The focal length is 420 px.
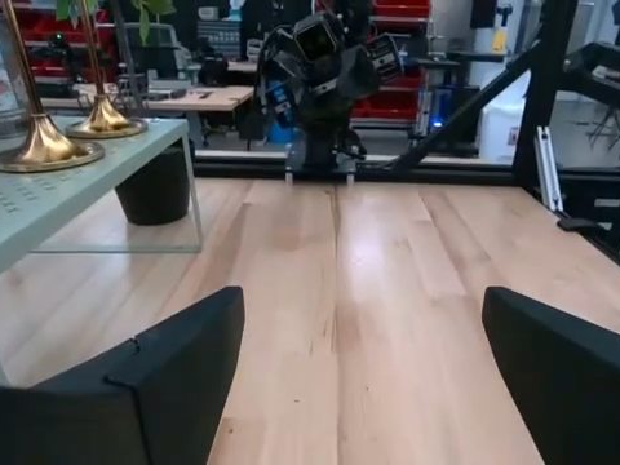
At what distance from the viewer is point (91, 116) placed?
36.8 cm

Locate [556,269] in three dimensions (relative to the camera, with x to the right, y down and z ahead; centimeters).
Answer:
(28.2, 4.2, 46.3)

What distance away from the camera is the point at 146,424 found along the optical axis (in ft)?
0.20

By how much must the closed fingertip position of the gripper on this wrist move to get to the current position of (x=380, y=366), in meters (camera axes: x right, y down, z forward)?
(0.041, 0.085, 0.217)

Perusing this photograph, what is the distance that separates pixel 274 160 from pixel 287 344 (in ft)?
1.65

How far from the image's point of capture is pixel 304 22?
1.730ft

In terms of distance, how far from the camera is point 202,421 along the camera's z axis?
82 millimetres

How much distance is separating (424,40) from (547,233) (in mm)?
4261

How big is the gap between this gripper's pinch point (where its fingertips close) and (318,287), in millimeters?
323

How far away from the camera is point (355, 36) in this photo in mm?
573

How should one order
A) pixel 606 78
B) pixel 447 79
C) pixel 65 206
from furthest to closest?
pixel 447 79
pixel 606 78
pixel 65 206

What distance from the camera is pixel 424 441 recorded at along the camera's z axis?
263mm

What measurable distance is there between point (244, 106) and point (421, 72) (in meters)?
2.62

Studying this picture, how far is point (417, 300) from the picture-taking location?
1.338 ft

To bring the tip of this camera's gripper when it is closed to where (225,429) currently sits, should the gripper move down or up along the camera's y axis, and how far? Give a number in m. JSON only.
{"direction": "down", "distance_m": 0.108}

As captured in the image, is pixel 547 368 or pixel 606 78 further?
pixel 606 78

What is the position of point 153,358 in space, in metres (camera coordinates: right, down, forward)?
(-0.025, 0.020, 0.068)

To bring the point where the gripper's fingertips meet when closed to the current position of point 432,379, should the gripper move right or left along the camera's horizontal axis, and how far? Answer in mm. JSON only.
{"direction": "right", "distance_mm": 78}

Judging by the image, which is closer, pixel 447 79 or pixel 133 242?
pixel 133 242

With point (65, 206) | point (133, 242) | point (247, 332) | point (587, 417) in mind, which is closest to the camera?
point (587, 417)

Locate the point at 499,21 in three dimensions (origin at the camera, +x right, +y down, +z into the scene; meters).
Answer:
(1.944, -2.167, 4.187)

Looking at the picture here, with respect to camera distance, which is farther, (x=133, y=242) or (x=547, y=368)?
(x=133, y=242)

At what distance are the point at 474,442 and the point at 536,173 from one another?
58.1 cm

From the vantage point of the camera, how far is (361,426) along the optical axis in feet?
0.90

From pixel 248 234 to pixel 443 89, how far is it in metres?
4.21

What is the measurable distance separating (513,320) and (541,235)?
529mm

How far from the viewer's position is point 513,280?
1.449 feet
